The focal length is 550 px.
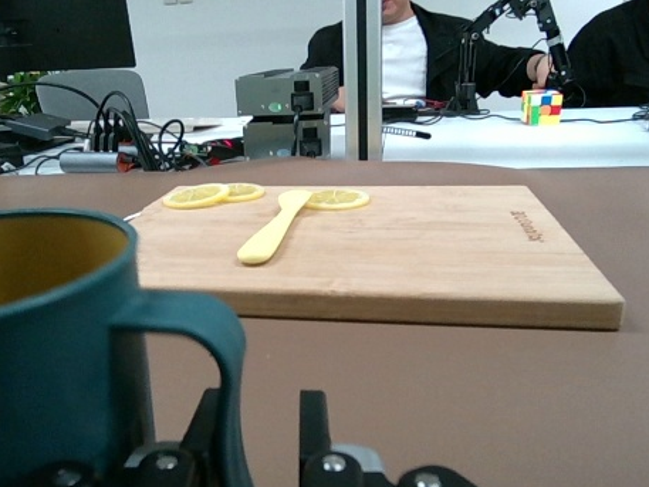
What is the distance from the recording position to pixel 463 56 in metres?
1.23

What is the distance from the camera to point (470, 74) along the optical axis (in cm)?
124.2

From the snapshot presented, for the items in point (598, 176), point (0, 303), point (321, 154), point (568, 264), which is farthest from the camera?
point (321, 154)

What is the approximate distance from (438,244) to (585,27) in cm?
156.5

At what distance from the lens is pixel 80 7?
89.0cm

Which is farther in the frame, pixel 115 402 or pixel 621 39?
pixel 621 39

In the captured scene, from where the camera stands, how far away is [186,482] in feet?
0.37

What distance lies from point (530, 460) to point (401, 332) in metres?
0.10

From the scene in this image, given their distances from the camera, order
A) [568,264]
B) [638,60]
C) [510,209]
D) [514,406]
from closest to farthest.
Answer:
[514,406] < [568,264] < [510,209] < [638,60]

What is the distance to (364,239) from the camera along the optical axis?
37.4cm

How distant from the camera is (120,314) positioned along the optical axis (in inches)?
4.38

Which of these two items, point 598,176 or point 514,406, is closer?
point 514,406

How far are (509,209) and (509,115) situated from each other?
83.6 cm

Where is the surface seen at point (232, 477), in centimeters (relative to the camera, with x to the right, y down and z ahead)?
(-2.3, 5.7, 13.4)

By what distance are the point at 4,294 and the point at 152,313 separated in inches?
2.86

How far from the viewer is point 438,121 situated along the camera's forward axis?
3.738 ft

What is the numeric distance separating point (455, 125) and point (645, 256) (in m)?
0.76

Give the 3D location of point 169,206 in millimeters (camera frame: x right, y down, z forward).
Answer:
(-132, -32, 464)

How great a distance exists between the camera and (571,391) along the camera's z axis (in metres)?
0.23

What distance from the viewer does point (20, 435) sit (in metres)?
0.10

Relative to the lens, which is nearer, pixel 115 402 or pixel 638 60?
pixel 115 402

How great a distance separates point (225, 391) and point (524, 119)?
107.3 cm

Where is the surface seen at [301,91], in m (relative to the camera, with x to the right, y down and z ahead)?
(-0.031, -0.206, 0.740)
